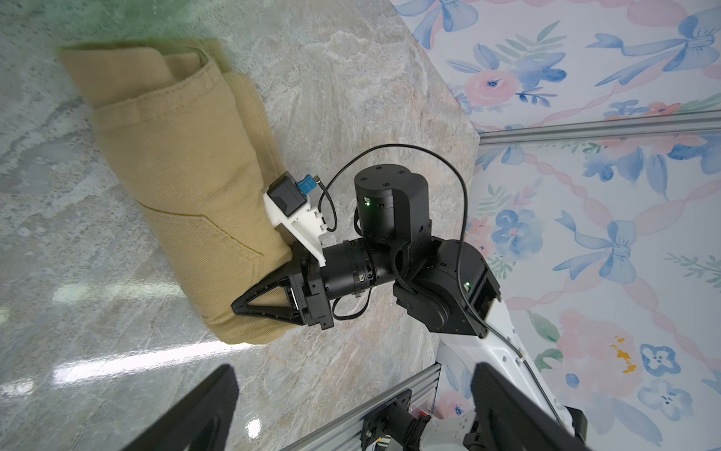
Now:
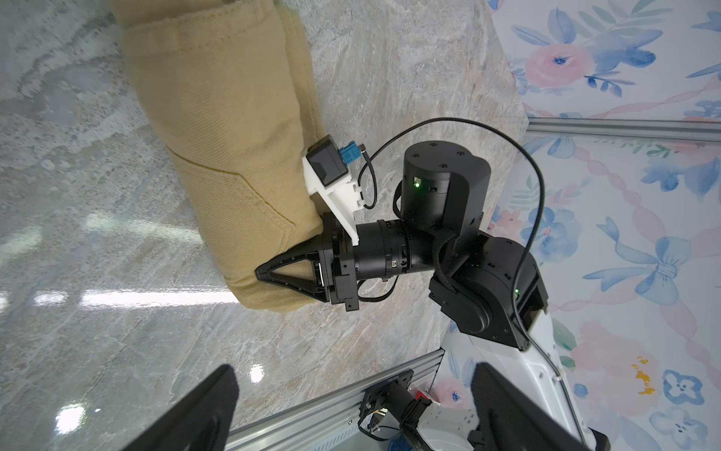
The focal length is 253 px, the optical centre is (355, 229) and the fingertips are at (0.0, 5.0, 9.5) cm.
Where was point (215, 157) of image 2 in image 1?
[180, 204]
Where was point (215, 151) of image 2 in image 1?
[179, 198]
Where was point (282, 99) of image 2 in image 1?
[238, 147]
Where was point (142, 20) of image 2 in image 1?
[108, 102]
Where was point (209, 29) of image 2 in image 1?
[165, 103]
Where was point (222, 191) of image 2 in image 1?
[190, 233]
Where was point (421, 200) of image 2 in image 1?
[374, 217]
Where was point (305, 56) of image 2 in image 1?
[259, 109]
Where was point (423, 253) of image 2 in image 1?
[386, 264]
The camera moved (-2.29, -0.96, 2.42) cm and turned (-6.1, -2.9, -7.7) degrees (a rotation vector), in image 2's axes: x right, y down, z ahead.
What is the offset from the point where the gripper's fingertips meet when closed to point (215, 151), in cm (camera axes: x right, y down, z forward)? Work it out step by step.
Same point in image 1: (179, 198)
Lens distortion: small
Corrected for the turn = (179, 198) rotated by (6.1, 2.9, 7.7) degrees = (201, 149)
Shift in x = 201 − 215 = -14 px
Pixels from centre = 201 − 355 = -154 px
Depth = (focal length × move right − pixels from centre × move ahead) / shift = (253 × (-2.29) − (-154) × 2.42) / (-14) = (-579.37 − (-372.68)) / (-14) = -206.69 / (-14) = 14.8 cm
Right of the camera ≈ -8.2 cm
Down from the camera ≈ -4.3 cm
Offset = (right, down, depth) − fingertips = (-8.2, -4.3, 14.8) − (0.0, 5.0, 9.5) = (-8.2, -9.3, 5.3) cm
Between the fingers? no
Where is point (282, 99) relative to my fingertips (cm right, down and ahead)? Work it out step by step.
Same point in image 1: (238, 147)
Lens distortion: small
Corrected for the turn = (238, 147) rotated by (6.1, 2.9, 7.7) degrees = (262, 104)
Shift in x = 262 − 282 = -20 px
Pixels from centre = 262 − 355 = -93 px
Depth = (focal length × move right − pixels from centre × move ahead) / shift = (253 × (-2.29) − (-93) × 2.42) / (-20) = (-579.37 − (-225.06)) / (-20) = -354.31 / (-20) = 17.7 cm
Right of the camera ≈ -5.1 cm
Down from the camera ≈ -8.6 cm
Offset = (right, down, depth) − fingertips = (-5.1, -8.6, 17.7) − (0.0, 5.0, 9.5) = (-5.1, -13.6, 8.2) cm
Between the fingers? no
